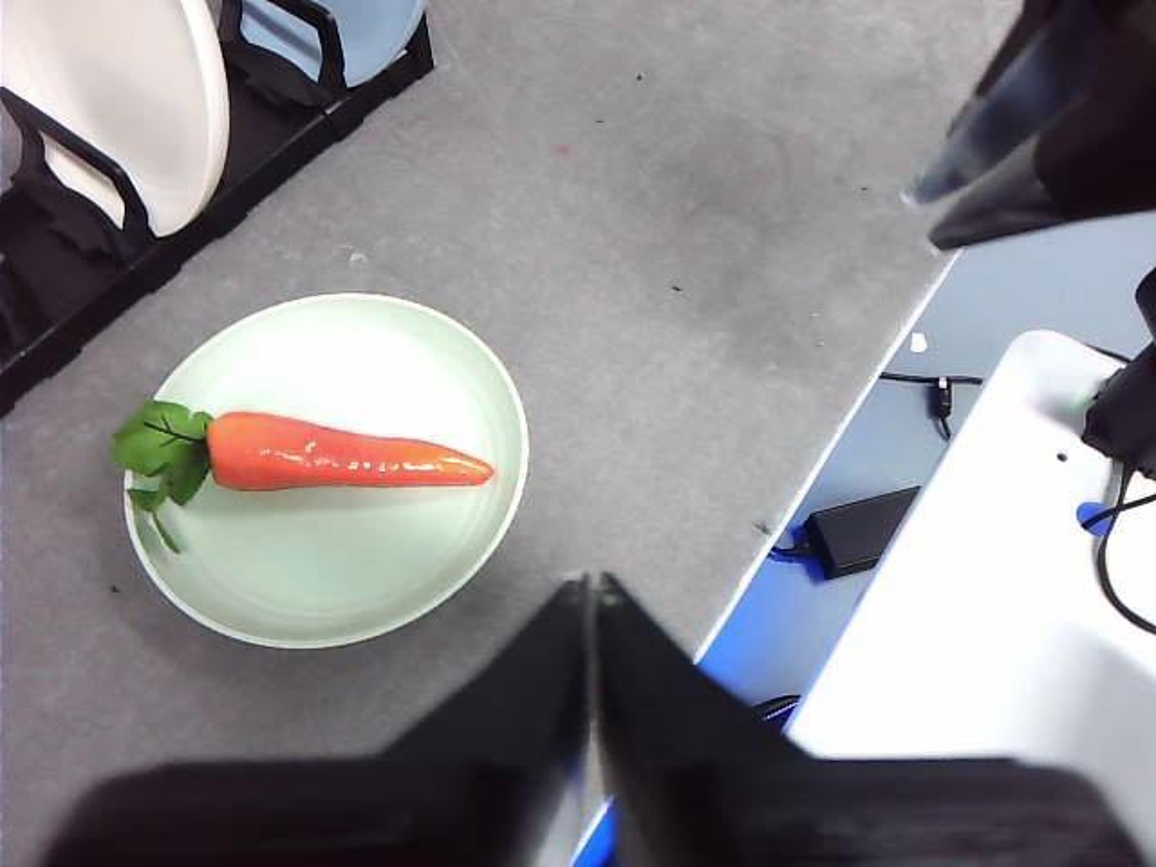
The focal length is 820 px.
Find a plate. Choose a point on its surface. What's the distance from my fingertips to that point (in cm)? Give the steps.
Where the fingertips would meet: pixel (591, 600), depth ~ 13.3 cm
Plate: pixel (307, 568), depth ~ 41.8 cm
Forward = object depth - fingertip depth = 41.8 - 13.3 = 28.5 cm
Right of the fingertips ~ -14.4 cm
Down from the fingertips ~ 4.1 cm
Distance = sqrt(forward**2 + right**2 + down**2) = sqrt(28.5**2 + (-14.4)**2 + 4.1**2) = 32.2 cm
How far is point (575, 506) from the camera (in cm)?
43.9
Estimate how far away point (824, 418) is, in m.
0.47
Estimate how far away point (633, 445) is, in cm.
45.7
